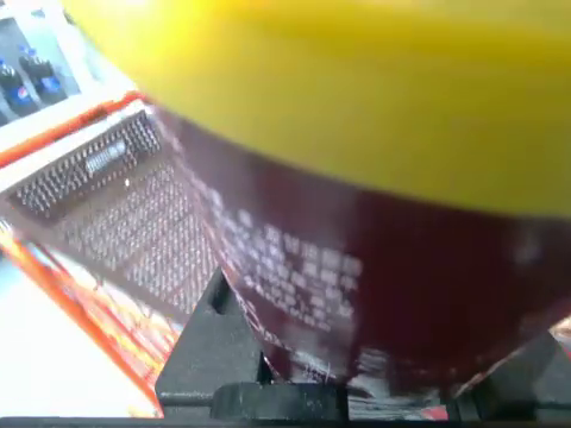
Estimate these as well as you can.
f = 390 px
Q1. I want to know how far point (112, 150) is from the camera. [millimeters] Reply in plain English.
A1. From where the picture was taken, point (112, 150) is about 622 millimeters away.

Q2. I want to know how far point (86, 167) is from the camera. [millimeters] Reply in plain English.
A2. From where the picture was taken, point (86, 167) is about 602 millimeters away.

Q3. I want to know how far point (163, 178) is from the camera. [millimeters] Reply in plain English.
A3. From where the picture was taken, point (163, 178) is about 638 millimeters away.

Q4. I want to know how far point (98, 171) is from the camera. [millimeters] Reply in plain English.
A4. From where the picture was taken, point (98, 171) is about 619 millimeters away.

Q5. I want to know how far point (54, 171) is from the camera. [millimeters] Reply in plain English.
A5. From where the picture was taken, point (54, 171) is about 571 millimeters away.

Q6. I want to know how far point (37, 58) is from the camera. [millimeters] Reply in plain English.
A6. From where the picture was taken, point (37, 58) is about 1395 millimeters away.

